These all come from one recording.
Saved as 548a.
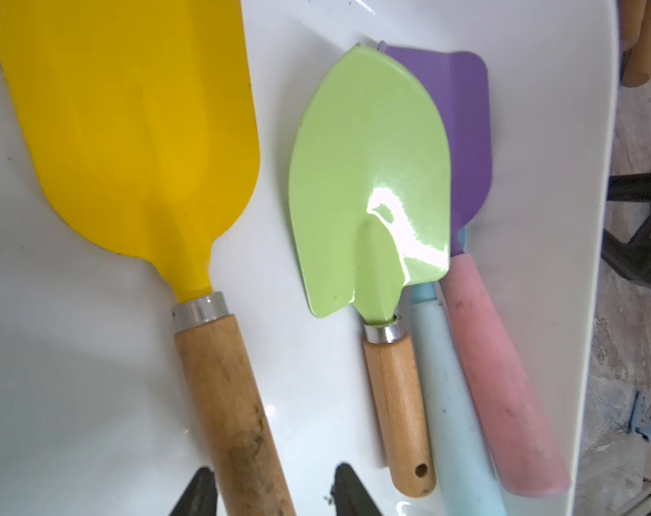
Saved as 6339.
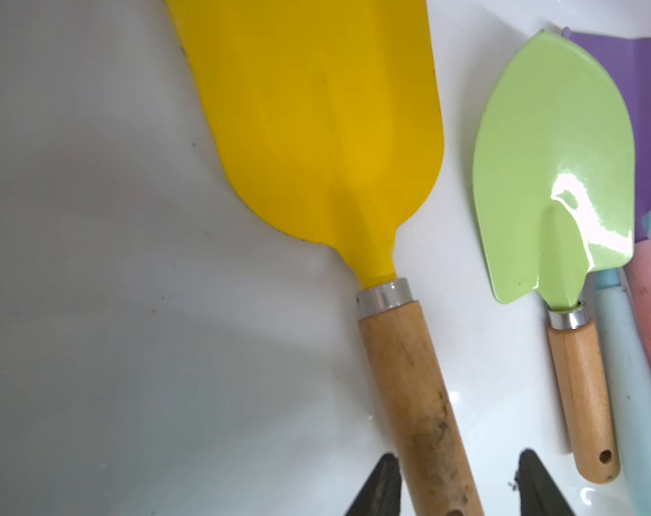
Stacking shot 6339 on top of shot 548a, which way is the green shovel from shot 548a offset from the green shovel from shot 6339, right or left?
left
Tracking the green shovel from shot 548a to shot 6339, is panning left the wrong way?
yes
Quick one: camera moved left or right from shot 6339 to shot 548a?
right
